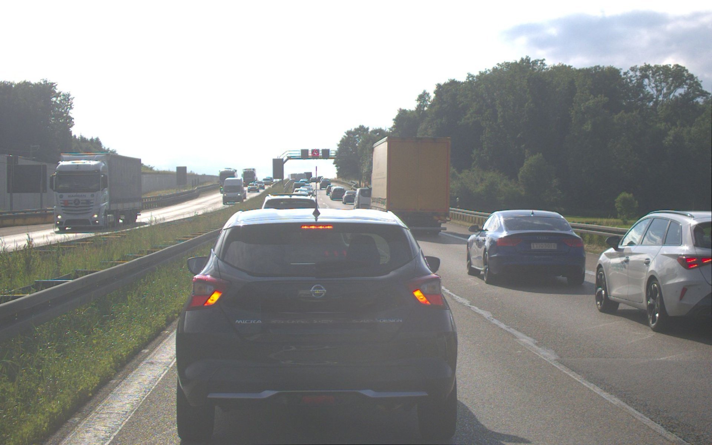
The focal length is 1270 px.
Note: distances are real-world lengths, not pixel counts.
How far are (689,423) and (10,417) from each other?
14.9ft

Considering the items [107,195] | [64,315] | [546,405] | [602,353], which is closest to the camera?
[546,405]

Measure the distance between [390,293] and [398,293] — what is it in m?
0.13

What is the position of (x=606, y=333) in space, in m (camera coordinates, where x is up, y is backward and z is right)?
(-1.37, -15.15, 3.02)

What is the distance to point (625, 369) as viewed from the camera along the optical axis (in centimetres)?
1161

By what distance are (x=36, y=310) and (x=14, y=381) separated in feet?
4.79

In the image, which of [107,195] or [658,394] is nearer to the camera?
[658,394]

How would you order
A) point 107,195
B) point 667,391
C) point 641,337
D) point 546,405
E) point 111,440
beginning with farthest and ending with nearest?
point 107,195
point 641,337
point 667,391
point 546,405
point 111,440

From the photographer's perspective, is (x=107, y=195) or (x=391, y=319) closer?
(x=391, y=319)

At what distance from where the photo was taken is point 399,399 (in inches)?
291

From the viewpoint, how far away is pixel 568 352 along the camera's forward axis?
1298cm

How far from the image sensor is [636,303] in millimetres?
16400

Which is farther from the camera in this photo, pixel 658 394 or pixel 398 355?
pixel 658 394

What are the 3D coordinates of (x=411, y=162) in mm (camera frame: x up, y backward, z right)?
(2205, -50909, 2311)

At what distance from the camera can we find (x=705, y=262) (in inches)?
555

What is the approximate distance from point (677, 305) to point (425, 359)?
7801 mm

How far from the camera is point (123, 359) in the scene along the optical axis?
37.3 ft

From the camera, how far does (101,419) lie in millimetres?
8782

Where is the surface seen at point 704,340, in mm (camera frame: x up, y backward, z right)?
(-1382, -14390, 3968)

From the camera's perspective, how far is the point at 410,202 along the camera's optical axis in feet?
167

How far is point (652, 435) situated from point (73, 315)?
5999 mm

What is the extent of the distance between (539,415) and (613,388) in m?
1.54

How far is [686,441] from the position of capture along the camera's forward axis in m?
8.15
